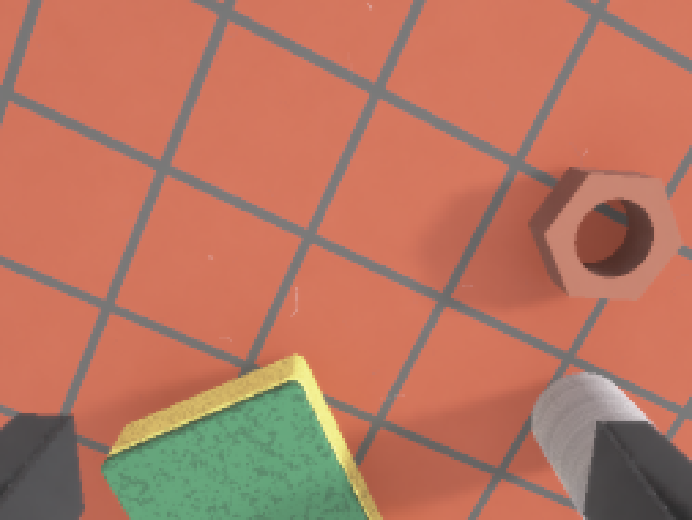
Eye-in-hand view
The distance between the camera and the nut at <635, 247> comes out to 23.2cm.
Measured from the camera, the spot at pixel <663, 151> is 23.7cm away.
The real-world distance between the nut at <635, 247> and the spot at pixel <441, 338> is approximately 7.0cm.
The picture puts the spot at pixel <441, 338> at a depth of 24.9cm.
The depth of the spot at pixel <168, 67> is 22.8cm.
